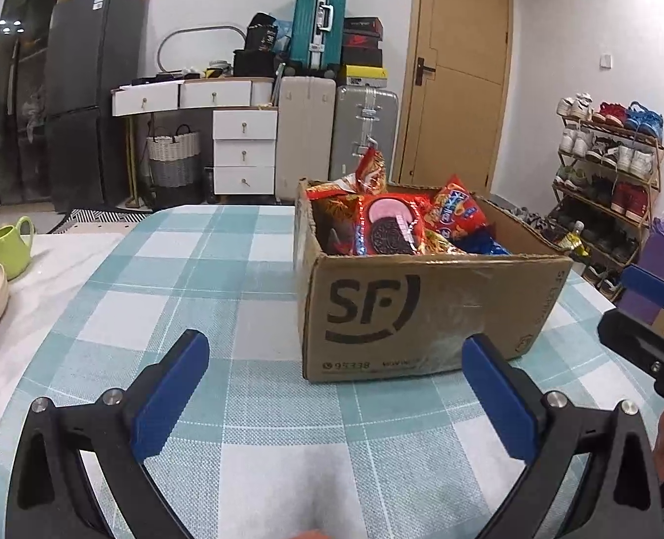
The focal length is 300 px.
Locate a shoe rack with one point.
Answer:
(605, 174)

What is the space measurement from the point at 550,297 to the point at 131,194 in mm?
2658

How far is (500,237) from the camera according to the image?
34.0 centimetres

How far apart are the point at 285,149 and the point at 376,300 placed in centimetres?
187.5

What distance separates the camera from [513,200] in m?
2.82

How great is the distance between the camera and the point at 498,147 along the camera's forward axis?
9.235ft

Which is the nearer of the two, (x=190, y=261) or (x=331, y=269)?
(x=331, y=269)

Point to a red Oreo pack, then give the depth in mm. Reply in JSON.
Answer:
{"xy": [390, 228], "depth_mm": 236}

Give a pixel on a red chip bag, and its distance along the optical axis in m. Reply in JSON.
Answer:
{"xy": [457, 210], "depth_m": 0.313}

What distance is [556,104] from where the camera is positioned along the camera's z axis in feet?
6.38

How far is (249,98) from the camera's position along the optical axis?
5.586 feet

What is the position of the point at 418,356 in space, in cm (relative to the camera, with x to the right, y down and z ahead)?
(7.6, 7.7, 25.1)

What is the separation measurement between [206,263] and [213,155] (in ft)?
6.30

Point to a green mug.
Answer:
(11,247)

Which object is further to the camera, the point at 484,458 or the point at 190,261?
the point at 190,261

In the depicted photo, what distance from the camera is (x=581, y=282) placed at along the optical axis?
460 mm

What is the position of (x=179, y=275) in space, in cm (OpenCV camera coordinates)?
(-20.8, 1.1, 37.8)

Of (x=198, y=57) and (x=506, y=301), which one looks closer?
(x=506, y=301)

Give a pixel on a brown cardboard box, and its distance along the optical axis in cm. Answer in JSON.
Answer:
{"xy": [422, 311], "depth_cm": 22.2}

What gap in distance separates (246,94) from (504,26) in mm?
2865

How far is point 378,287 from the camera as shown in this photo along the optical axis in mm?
205

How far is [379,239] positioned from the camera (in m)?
0.23
